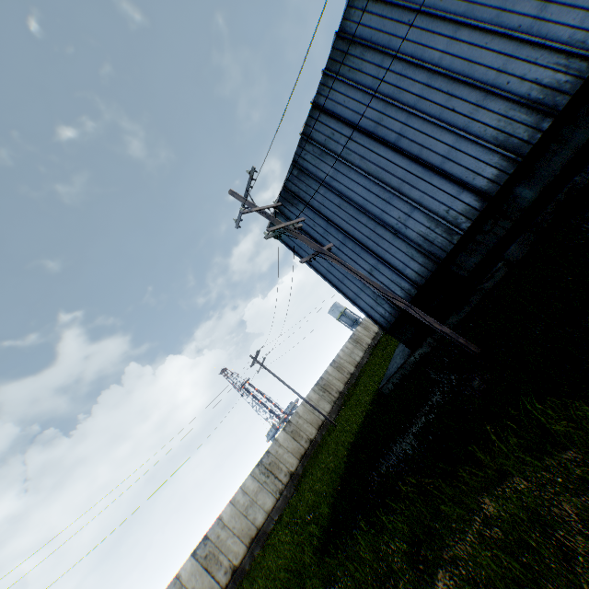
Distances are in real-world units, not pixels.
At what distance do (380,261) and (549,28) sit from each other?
9128 millimetres

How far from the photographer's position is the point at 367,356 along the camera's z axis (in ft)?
131

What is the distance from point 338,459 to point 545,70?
17658mm

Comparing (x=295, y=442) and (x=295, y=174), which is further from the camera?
(x=295, y=442)

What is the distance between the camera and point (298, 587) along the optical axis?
908 centimetres

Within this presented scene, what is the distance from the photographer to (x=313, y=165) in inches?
613

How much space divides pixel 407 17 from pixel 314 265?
1111 cm

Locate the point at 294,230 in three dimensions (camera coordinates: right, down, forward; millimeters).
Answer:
(15, -2119, 9758)

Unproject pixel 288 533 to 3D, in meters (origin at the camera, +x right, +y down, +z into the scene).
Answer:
(-0.30, 11.82, 14.58)

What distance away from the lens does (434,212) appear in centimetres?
1220

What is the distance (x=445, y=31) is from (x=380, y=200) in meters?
6.11

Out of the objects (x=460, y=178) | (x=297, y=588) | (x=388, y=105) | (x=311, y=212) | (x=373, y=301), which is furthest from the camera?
(x=311, y=212)

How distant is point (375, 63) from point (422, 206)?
637 cm

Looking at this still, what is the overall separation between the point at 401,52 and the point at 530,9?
4.07 m

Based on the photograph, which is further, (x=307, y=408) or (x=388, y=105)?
(x=307, y=408)

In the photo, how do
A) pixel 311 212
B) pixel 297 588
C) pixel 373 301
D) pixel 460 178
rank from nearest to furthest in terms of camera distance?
1. pixel 297 588
2. pixel 460 178
3. pixel 373 301
4. pixel 311 212

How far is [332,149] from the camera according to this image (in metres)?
14.6

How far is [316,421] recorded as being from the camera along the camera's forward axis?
2950cm

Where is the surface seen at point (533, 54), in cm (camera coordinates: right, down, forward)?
(755, -758, 931)

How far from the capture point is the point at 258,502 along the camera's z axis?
22266 mm

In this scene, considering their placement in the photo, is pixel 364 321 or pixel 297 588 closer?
pixel 297 588

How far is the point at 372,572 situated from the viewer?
20.9 ft

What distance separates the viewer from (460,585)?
13.8ft
